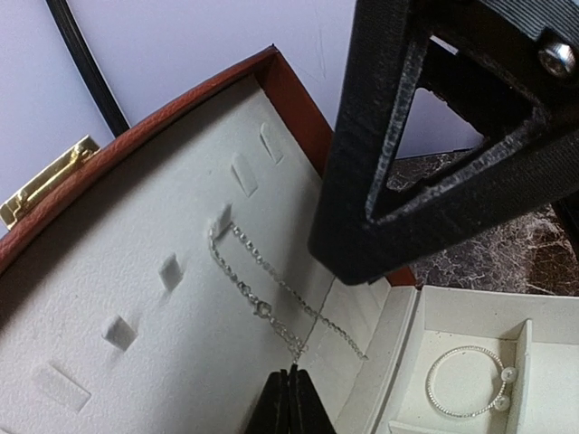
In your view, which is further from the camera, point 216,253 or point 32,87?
point 32,87

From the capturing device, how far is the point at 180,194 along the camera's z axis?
0.103 m

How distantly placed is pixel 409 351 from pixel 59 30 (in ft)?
2.571

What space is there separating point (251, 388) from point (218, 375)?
1.7 centimetres

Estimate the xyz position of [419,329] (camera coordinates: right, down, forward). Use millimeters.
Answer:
(94, 76, 189)

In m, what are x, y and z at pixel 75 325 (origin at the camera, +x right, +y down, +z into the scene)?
(-0.058, 0.030, 0.070)

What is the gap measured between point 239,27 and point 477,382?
54.2 centimetres

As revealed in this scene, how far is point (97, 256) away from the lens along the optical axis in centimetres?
7.9

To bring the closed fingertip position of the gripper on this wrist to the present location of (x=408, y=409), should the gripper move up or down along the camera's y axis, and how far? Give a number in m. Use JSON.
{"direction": "down", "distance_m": 0.077}

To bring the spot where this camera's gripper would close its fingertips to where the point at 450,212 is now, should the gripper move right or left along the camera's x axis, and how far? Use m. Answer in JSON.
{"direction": "right", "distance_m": 0.028}

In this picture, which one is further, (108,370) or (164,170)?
(164,170)

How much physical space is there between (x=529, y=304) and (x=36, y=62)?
2.549 feet

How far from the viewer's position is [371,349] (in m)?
0.167

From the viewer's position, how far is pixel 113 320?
3.11 inches

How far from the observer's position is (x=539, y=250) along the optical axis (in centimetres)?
22.3

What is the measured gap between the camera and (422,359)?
197mm

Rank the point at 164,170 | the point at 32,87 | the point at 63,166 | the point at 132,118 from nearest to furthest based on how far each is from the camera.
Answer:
the point at 63,166
the point at 164,170
the point at 32,87
the point at 132,118

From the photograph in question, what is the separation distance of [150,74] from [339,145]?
0.605 m

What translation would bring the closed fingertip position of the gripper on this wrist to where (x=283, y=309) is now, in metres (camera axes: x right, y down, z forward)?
(-0.002, -0.015, 0.037)

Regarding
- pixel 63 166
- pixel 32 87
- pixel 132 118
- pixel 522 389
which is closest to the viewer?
pixel 63 166

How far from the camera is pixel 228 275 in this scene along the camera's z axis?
0.112 meters

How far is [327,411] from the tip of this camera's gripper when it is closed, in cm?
6.4

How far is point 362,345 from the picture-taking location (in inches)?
6.50

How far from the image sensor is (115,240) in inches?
3.29

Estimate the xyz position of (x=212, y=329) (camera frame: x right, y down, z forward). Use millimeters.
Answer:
(-24, 39, 103)

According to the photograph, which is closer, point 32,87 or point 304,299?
point 304,299

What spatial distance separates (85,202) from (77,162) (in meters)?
0.016
